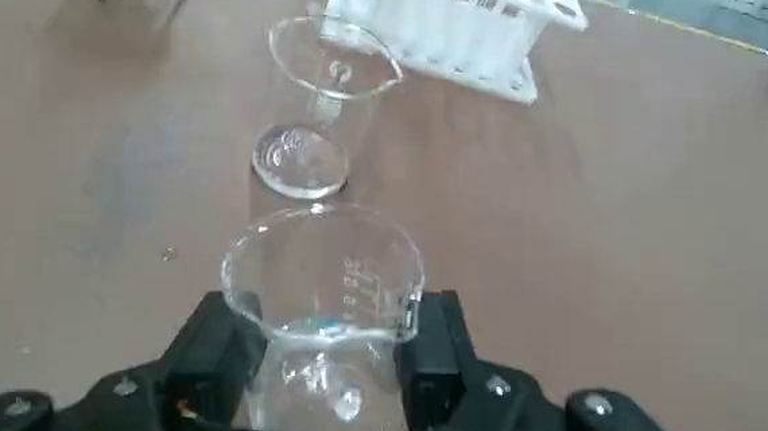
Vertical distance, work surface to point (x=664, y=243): 0.000 metres
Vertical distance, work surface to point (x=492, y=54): 0.033 metres
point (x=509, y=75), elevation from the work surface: 0.016 metres
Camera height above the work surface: 0.272 metres
